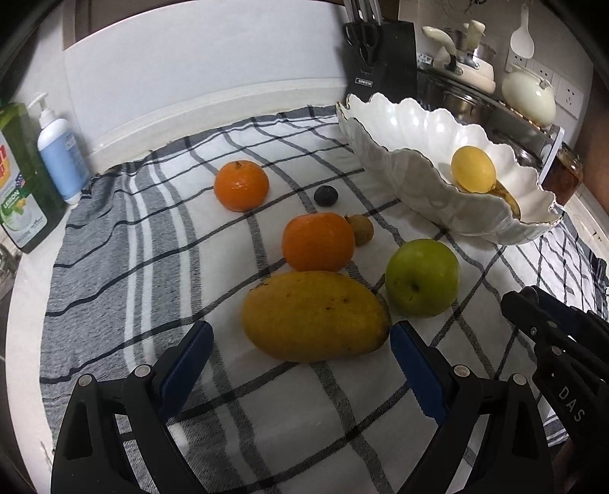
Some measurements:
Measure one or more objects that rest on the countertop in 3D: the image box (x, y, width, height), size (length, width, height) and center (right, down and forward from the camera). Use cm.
- yellow mango: [241, 271, 149, 92]; [7.0, 4.2, 3.5]; [0.6, 3.9, 11.7] cm
- green apple: [385, 238, 75, 79]; [4.4, 3.6, 4.2]; [6.8, 2.3, 12.8] cm

